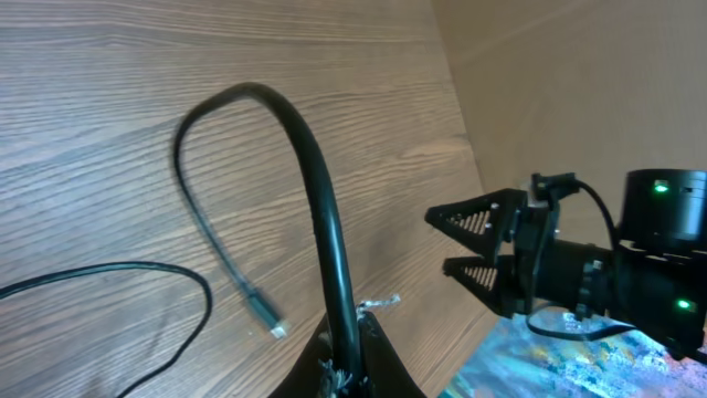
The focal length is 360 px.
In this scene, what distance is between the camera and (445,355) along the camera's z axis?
2.192 feet

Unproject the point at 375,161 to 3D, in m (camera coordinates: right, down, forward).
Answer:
(0.033, -0.064, 0.606)

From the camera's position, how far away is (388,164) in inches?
24.71

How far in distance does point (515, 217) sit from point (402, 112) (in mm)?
416

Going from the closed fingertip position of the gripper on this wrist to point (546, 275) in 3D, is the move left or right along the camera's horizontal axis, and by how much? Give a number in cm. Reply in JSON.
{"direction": "right", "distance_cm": 16.5}

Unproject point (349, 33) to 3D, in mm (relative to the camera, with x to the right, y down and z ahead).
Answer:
(-9, -281, 605)

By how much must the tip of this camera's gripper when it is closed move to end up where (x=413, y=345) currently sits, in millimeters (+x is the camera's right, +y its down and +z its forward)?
(101, 215, 517)

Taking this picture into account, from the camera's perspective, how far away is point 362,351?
7.1 centimetres

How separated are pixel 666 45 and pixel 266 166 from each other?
25.95 inches

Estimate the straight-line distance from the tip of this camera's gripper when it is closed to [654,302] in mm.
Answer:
287

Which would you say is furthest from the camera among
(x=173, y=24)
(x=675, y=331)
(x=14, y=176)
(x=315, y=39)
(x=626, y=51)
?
(x=626, y=51)

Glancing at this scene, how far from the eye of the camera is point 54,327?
306 millimetres

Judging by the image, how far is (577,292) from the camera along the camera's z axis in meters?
0.293

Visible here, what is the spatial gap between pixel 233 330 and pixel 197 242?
109mm

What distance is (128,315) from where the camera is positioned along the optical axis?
1.126 ft

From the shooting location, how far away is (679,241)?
0.265 metres

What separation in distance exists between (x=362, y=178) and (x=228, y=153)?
0.733 ft

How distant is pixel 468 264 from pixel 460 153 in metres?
0.450

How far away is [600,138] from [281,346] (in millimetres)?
661

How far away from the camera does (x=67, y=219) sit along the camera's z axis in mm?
321

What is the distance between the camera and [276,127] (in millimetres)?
484

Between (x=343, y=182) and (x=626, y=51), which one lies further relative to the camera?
(x=626, y=51)

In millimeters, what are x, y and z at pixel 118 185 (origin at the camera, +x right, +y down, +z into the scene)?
(-233, -14, 351)

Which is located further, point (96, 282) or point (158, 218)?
point (158, 218)

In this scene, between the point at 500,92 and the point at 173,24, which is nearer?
the point at 173,24

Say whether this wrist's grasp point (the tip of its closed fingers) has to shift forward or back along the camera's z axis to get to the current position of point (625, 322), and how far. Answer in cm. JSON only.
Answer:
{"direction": "forward", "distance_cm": 18.6}

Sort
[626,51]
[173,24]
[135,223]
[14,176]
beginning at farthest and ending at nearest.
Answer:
[626,51]
[173,24]
[135,223]
[14,176]
